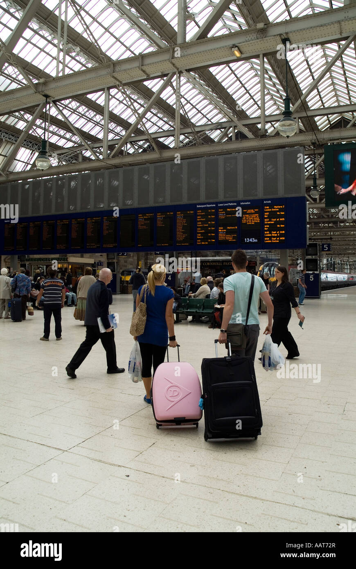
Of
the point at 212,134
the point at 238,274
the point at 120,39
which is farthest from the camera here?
the point at 212,134

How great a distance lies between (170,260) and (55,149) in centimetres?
1872

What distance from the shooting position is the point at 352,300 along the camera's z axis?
953 inches

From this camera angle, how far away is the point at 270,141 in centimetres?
1573

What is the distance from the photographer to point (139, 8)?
1714cm

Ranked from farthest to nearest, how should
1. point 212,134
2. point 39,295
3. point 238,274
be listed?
point 212,134
point 39,295
point 238,274

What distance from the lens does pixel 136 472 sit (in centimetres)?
289

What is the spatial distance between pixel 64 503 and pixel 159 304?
7.15ft

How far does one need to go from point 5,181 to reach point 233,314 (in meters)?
22.4

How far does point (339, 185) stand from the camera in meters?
15.8

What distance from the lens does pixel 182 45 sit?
12.0 meters

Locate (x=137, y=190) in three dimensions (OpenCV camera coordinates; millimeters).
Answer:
(-1992, -4662, 19219)

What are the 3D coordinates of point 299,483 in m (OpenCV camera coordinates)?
(0.86, 1.40, 2.74)

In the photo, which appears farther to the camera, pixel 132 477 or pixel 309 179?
pixel 309 179

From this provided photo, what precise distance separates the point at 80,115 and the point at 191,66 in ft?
57.5

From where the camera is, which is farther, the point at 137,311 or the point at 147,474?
the point at 137,311

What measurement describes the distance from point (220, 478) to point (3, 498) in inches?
57.6

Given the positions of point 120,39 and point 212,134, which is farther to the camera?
point 212,134

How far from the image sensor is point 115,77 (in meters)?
13.5

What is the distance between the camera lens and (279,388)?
17.0 feet

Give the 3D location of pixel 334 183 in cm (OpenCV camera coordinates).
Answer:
(637, -412, 1587)

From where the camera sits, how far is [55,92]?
14.8 meters

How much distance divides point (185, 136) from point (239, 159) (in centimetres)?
1475
